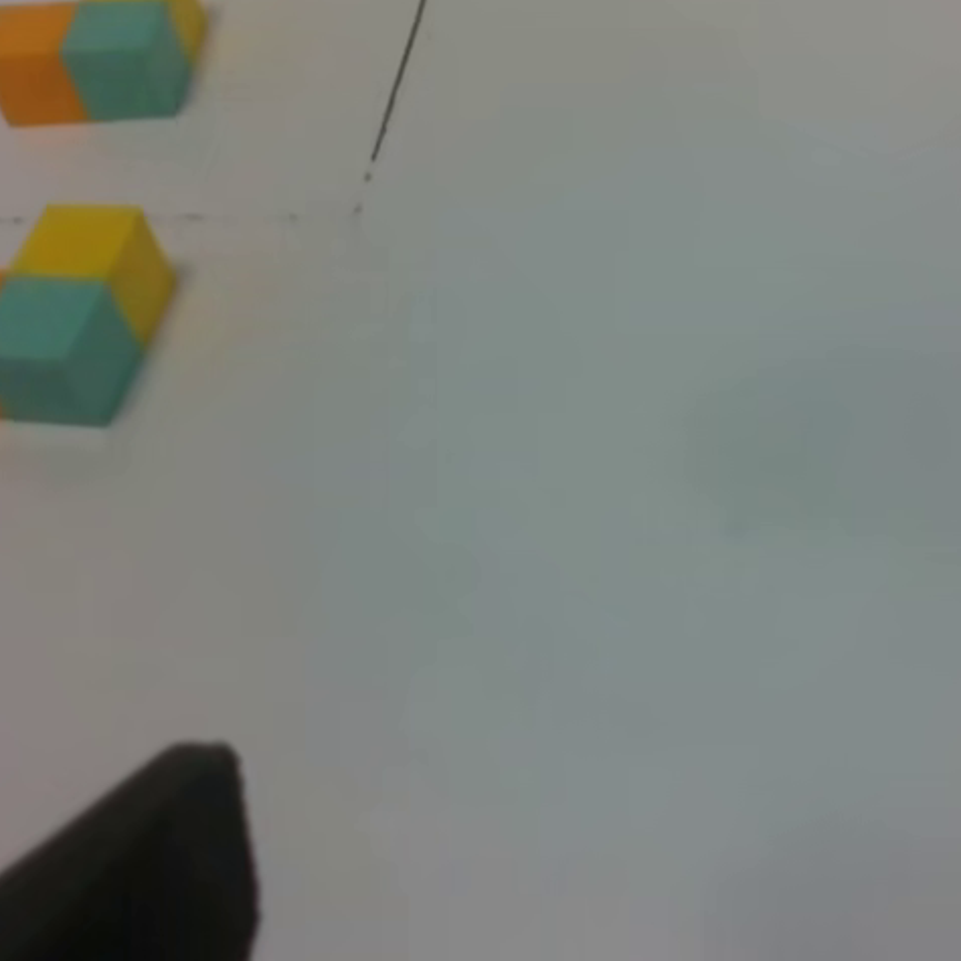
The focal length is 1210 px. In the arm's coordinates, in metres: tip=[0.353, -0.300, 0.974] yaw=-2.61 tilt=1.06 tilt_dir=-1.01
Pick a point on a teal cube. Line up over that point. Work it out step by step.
Teal cube: at (53, 344)
Where the gripper would land: below the picture
Offset right in the picture ~ -0.203 m
Offset up in the picture ~ 0.242 m
Picture right, in the arm's axes = (cos(yaw), sin(yaw)) = (cos(-2.61), sin(-2.61)) = (-0.862, -0.507)
Picture up, in the arm's axes = (-sin(yaw), cos(yaw)) = (0.507, -0.862)
Move = offset right * picture right + offset up * picture up = -0.203 * (-0.862, -0.507) + 0.242 * (0.507, -0.862) = (0.298, -0.106) m
Goal = tip + move = (0.353, -0.300) + (0.298, -0.106) = (0.651, -0.406) m
Length of the move = sqrt(0.298**2 + (-0.106)**2) = 0.316 m
Lined up before moving (within 0.02 m)? 0.316 >= 0.02, so no
